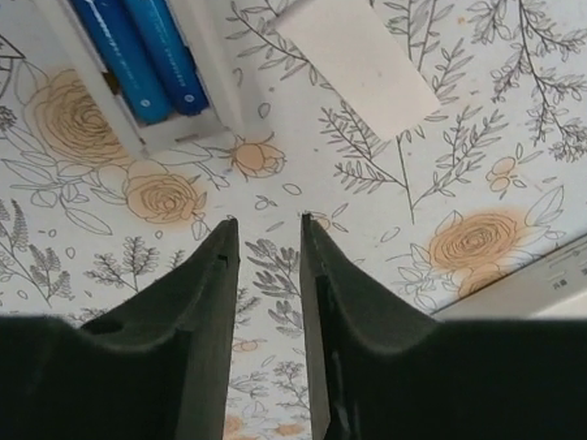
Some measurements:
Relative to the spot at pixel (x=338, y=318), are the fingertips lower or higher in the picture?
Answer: higher
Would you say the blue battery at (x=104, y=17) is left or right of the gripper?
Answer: left
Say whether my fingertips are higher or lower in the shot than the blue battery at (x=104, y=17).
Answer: lower
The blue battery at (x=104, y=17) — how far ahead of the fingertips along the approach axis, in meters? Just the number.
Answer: 0.02
